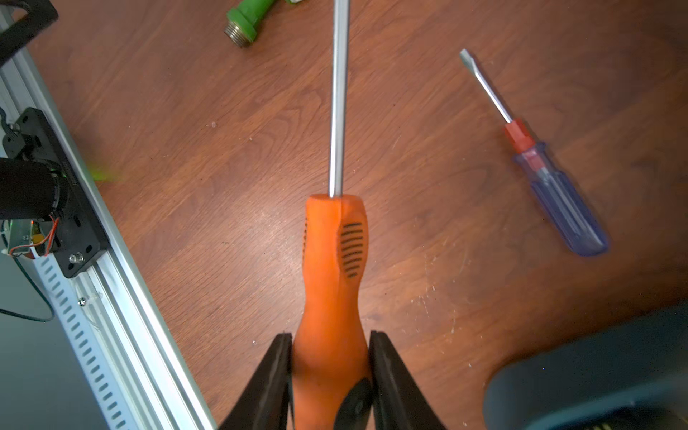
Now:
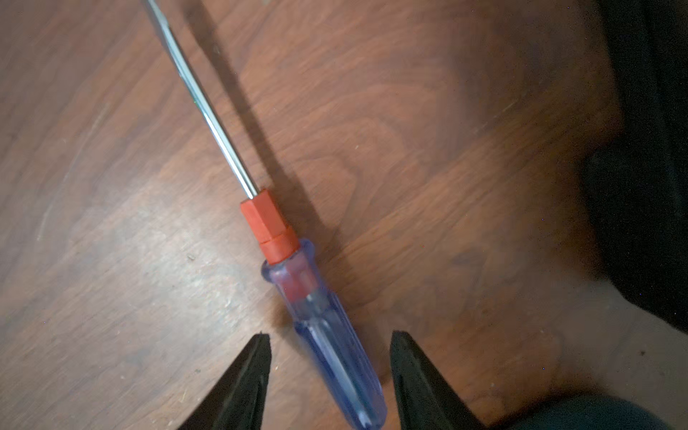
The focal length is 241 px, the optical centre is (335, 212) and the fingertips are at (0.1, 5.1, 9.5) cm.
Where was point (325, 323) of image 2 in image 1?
[553, 183]
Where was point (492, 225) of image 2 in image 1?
[663, 141]
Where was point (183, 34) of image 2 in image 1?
[477, 58]
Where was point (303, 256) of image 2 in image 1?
[536, 150]
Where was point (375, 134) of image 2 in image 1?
[575, 93]
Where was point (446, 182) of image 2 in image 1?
[624, 116]
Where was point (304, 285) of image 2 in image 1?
[539, 162]
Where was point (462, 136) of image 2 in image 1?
[634, 90]
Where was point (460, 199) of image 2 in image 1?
[635, 126]
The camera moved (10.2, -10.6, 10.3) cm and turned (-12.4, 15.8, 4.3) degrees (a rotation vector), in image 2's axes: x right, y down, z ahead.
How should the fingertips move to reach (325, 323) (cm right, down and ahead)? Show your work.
Same point in image 1: (553, 183)
Lens distortion: small
Without the rotation = (553, 183) rotated by (12.4, -15.8, -4.3) degrees = (458, 126)
Disparity in y = 126 - 323 = -197 px
Pixels from centre = 126 - 212 = -86 px
Depth = (focal length × move down - pixels from centre × move ahead) / disparity = (241 × (-10.6) - (-86) × 10.3) / (-197) = (-2554.6 - (-885.8)) / (-197) = -1668.8 / (-197) = 8.5 cm
Right of the camera ≈ -0.3 cm
Down from the camera ≈ 3.6 cm
Offset = (right, down, depth) - fingertips = (-0.3, 3.6, 8.5) - (0.1, 5.1, 9.5) = (-0.4, -1.5, -1.0) cm
Between the fingers? maybe
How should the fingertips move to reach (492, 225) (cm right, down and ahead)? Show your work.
Same point in image 1: (663, 141)
Lens distortion: small, but non-square pixels can throw off triangulation
Depth ≈ 10.1 cm
Right of the camera = (x - centre x) × depth / focal length = (492 - 335) × 10.1 / 241 = 6.6 cm
Down from the camera = (y - centre y) × depth / focal length = (225 - 212) × 10.1 / 241 = 0.5 cm
Offset = (right, down, depth) - fingertips = (6.6, 0.5, 10.1) - (0.1, 5.1, 9.5) = (6.5, -4.6, 0.6) cm
Between the fingers? no
